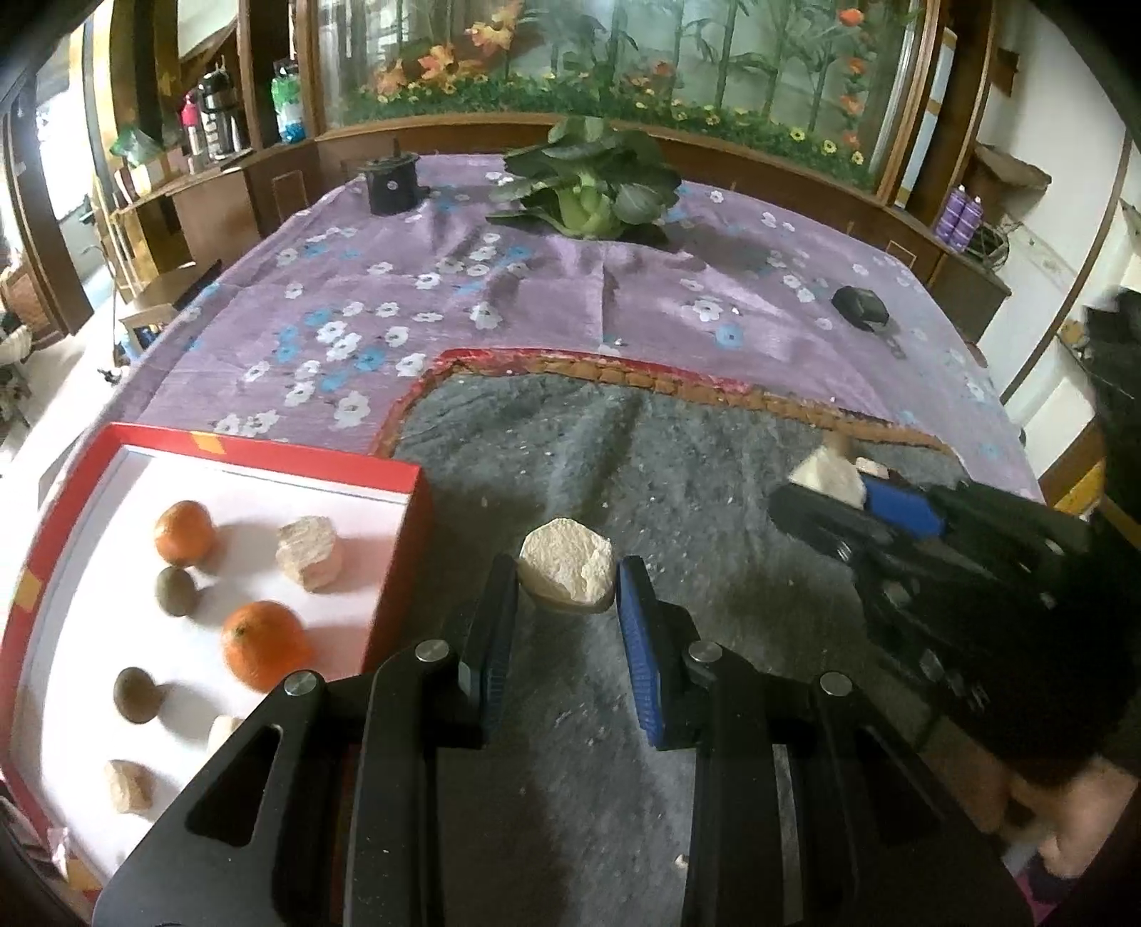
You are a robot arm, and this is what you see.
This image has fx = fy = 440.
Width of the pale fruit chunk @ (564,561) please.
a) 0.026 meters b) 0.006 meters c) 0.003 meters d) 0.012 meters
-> a
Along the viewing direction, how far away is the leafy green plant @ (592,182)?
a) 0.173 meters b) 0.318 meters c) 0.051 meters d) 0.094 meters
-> b
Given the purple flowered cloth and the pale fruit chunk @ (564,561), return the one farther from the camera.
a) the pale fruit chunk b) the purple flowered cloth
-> b
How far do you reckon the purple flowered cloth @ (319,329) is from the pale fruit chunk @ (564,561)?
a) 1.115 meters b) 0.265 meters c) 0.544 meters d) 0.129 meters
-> b
